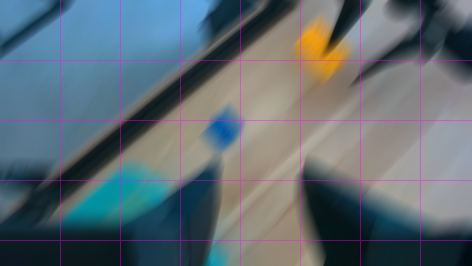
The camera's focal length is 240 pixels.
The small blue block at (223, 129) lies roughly 18.5 centimeters from the fingertips.
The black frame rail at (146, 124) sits 23.9 centimeters from the gripper's fingertips.
